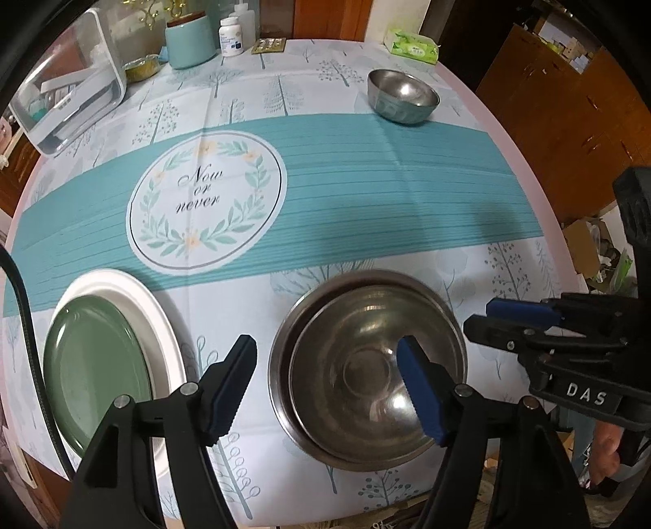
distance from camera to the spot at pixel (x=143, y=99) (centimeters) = 30.3
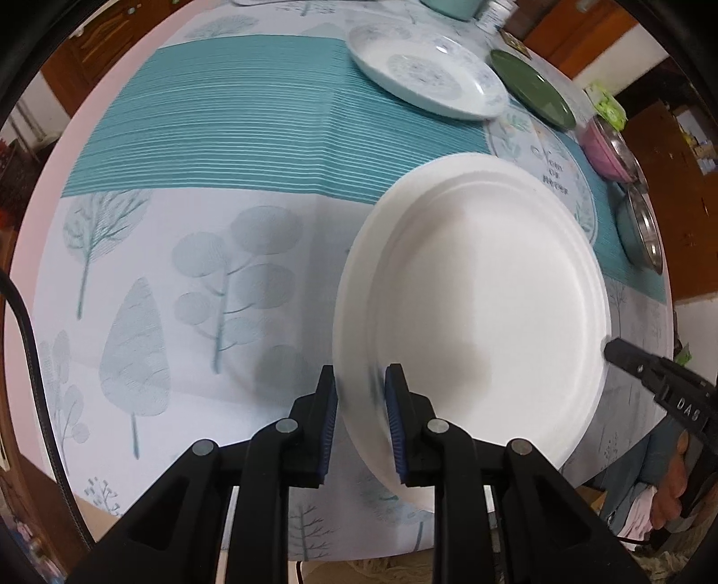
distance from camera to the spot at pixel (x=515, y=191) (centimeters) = 15.0
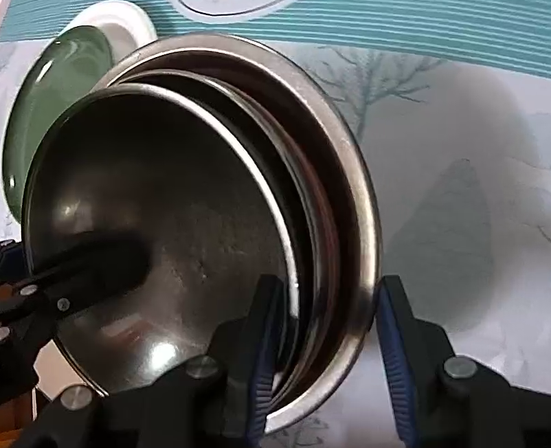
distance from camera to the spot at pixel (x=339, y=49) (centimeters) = 22.5
